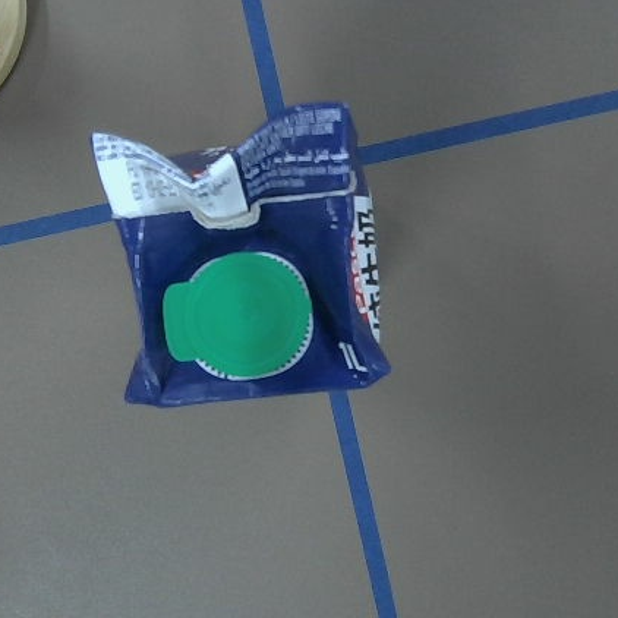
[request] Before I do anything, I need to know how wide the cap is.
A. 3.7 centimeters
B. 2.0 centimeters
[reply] A
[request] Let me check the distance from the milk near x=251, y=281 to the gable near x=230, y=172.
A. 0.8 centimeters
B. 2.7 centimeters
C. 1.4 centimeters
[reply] B
